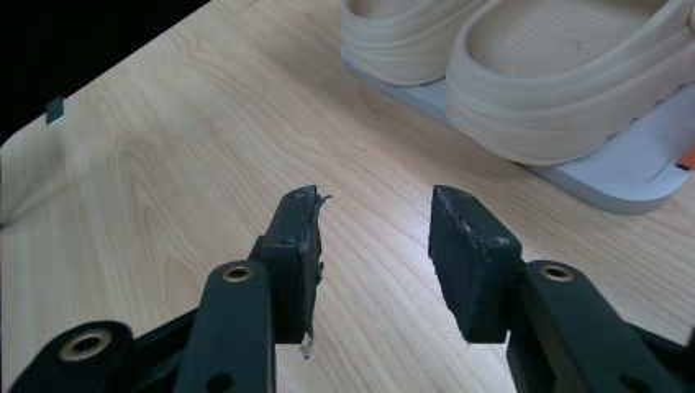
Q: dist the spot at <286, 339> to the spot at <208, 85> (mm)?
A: 322 mm.
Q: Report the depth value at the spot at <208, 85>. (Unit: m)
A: 0.344 m.
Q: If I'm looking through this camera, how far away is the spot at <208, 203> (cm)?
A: 25.7 cm.
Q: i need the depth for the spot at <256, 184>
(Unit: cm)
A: 25.4 cm.
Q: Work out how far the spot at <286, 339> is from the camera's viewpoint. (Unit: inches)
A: 3.1 in.
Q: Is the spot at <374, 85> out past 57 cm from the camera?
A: Nope.
